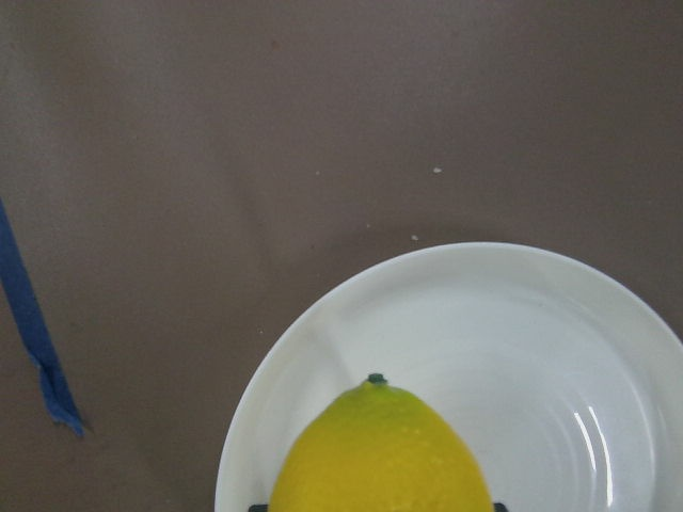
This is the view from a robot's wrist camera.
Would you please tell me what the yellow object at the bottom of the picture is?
It is a lemon.

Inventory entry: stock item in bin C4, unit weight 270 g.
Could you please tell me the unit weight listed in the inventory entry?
The listed unit weight is 270 g.

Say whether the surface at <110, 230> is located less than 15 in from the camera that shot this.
yes

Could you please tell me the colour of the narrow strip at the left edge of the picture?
Blue

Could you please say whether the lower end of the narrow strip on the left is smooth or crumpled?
The lower end of the strip is crumpled.

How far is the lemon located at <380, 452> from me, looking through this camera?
I'd estimate 6.2 in.

